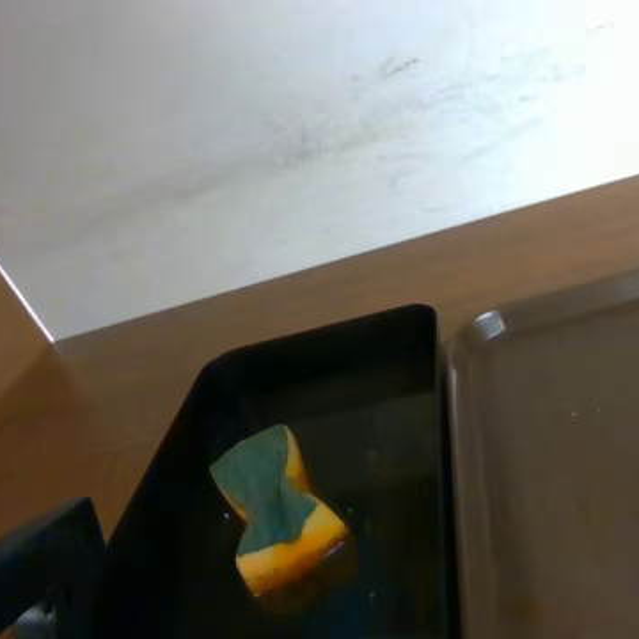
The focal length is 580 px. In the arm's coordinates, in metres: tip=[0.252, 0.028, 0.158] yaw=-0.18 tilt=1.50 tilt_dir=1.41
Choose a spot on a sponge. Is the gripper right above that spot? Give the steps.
Sponge: pixel (293, 533)
Spot straight below the gripper: below the picture
Error right in the picture ≈ -0.096 m
Error up in the picture ≈ 0.131 m
Picture right, in the arm's axes = (cos(yaw), sin(yaw)) = (cos(-0.18), sin(-0.18)) = (0.984, -0.179)
Picture up, in the arm's axes = (-sin(yaw), cos(yaw)) = (0.179, 0.984)
Move = error right · picture right + error up · picture up = -0.096 · (0.984, -0.179) + 0.131 · (0.179, 0.984) = (-0.071, 0.146) m
Target = tip + move = (0.252, 0.028) + (-0.071, 0.146) = (0.181, 0.174) m
Length of the move = √((-0.071)² + 0.146²) = 0.162 m
Lined up (within 0.02 m)? 0.162 ≥ 0.02, so no
